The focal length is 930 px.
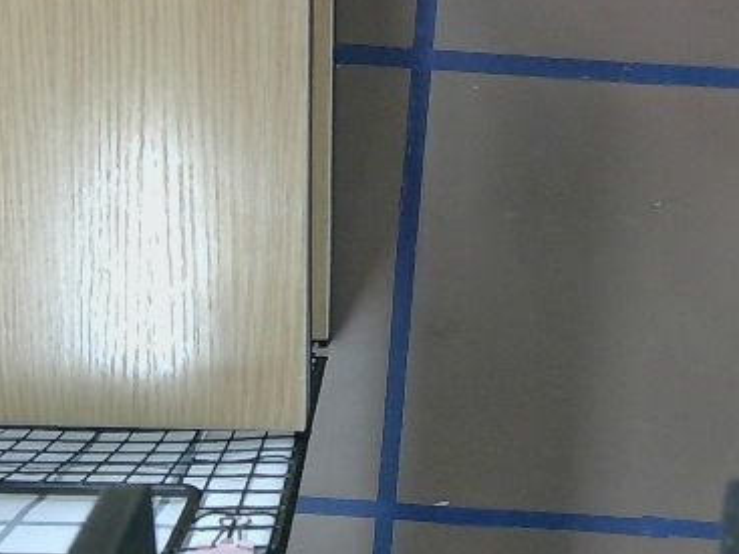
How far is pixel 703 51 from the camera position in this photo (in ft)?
1.538

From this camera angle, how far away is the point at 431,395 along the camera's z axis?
0.487 meters

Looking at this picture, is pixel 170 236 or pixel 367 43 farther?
pixel 367 43

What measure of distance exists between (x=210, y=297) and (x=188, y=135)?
69mm

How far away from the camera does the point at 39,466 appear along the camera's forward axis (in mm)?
398

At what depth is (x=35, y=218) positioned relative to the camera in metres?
0.396

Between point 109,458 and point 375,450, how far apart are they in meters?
0.144

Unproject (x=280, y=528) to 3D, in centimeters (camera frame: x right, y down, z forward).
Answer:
(-3.2, 9.1, 33.5)

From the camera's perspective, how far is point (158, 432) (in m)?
0.436

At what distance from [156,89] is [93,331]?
4.22 inches

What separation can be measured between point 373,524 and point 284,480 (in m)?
0.132

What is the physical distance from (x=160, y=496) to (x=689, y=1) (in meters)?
0.345

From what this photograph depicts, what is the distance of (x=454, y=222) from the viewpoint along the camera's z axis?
1.563 ft

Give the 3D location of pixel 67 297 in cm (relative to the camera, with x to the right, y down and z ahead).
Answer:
(-13.0, 0.9, 40.0)

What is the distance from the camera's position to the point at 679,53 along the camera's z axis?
469 mm

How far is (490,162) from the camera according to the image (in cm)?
47.4

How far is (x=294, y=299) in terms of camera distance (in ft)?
1.337

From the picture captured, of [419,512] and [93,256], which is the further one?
[419,512]

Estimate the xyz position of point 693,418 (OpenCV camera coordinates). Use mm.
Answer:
(169, 74, 488)

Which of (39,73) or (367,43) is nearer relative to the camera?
(39,73)

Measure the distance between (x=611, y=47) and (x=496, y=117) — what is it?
0.067m
